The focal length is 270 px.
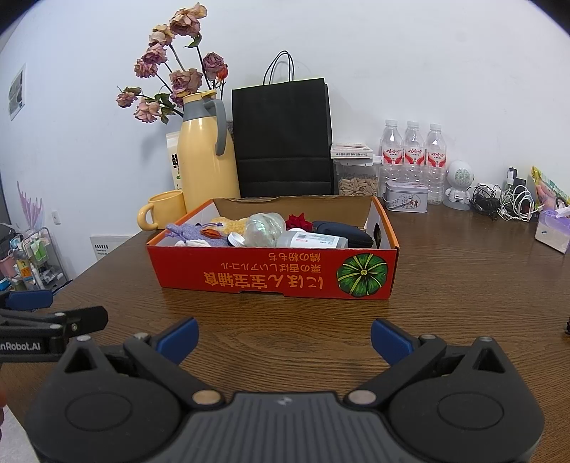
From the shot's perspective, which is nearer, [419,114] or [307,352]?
[307,352]

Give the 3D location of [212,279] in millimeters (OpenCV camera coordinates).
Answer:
(-96, 29, 336)

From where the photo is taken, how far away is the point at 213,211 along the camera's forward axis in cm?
52.0

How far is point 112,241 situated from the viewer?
1086mm

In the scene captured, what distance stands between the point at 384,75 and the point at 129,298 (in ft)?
2.564

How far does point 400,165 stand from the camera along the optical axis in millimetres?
624

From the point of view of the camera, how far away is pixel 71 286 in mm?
389

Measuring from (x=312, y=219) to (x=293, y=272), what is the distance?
226mm

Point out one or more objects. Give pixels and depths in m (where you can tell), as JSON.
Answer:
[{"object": "purple knitted pouch", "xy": [196, 234]}, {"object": "red cardboard box", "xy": [249, 274], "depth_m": 0.320}, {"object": "tin", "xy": [406, 196], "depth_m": 0.579}, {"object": "tissue pack", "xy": [554, 235]}, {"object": "red flower", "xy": [298, 222], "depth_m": 0.405}, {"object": "dark case", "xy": [342, 232]}]

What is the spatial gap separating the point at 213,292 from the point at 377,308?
0.214 meters

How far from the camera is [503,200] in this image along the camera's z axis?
54.6 cm

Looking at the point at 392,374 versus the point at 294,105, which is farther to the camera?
the point at 294,105

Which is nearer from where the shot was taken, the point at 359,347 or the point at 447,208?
the point at 359,347

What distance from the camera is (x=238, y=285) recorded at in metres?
0.333

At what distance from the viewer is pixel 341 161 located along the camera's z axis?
576 millimetres

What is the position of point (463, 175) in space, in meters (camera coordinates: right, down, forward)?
(0.475, -0.219, 0.568)

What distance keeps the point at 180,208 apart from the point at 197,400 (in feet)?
2.039

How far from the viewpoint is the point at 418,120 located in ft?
1.953
